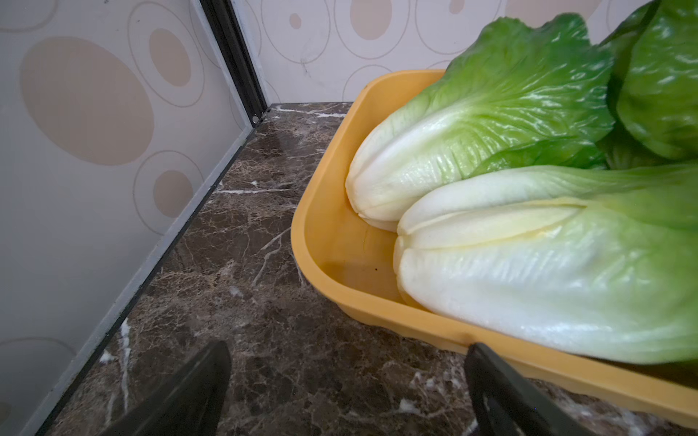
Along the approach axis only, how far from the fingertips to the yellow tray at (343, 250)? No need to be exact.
Moving straight along its axis, the tool tip reaches the level of the yellow tray at (343, 250) after 11 cm.
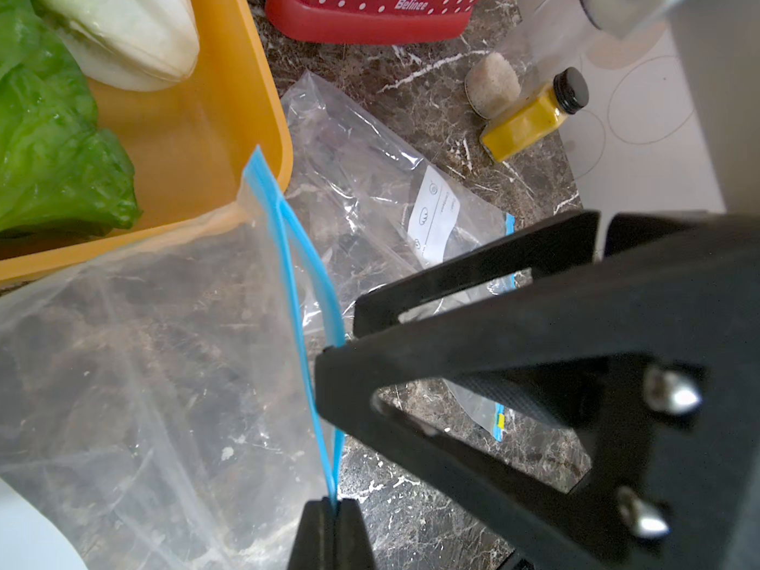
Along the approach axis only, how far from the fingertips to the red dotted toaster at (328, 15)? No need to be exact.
Moving straight along its axis, the tool tip reaches the level of the red dotted toaster at (328, 15) after 34 cm.
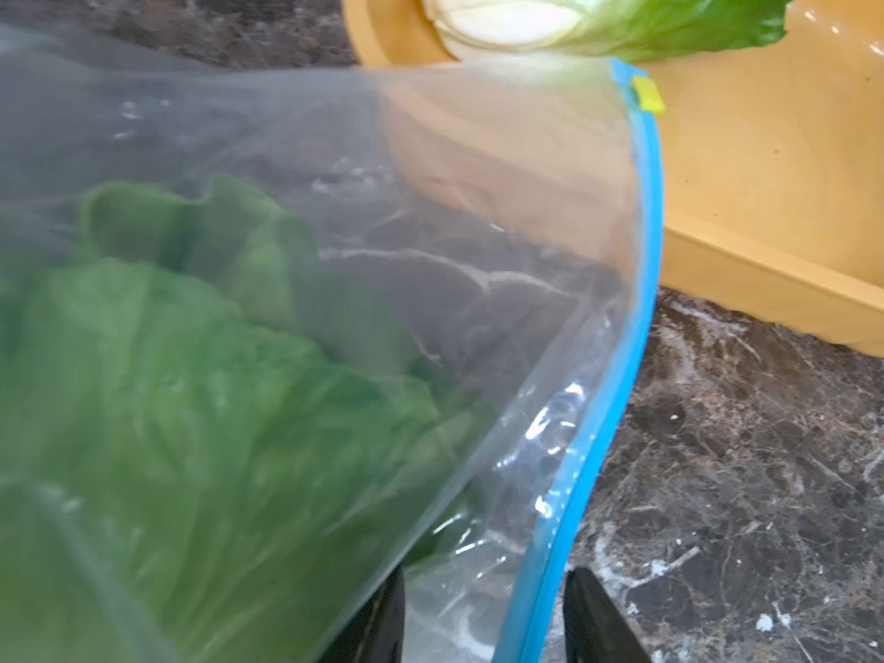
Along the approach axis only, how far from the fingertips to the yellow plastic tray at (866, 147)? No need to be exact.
Moving straight along its axis, the tool tip reaches the level of the yellow plastic tray at (866, 147) after 24 cm.
